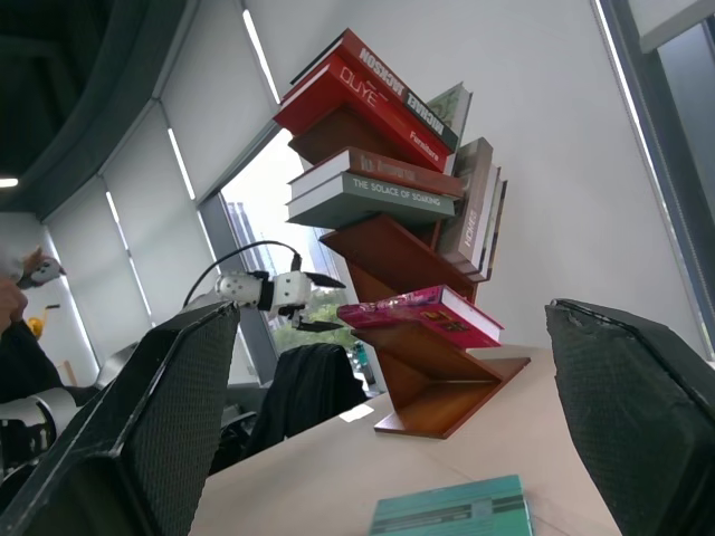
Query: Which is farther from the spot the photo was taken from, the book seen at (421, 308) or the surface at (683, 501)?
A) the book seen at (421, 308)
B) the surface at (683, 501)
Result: A) the book seen at (421, 308)
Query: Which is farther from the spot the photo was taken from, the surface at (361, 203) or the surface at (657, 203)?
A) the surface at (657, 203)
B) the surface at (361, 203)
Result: A) the surface at (657, 203)
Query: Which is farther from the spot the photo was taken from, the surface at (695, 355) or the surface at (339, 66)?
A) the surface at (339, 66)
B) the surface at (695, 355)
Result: A) the surface at (339, 66)
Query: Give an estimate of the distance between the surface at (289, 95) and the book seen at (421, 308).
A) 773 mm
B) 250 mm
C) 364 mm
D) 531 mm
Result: C) 364 mm
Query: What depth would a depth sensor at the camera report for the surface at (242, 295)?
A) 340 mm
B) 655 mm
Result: B) 655 mm
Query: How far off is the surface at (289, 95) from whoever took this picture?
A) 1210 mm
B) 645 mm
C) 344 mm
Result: B) 645 mm
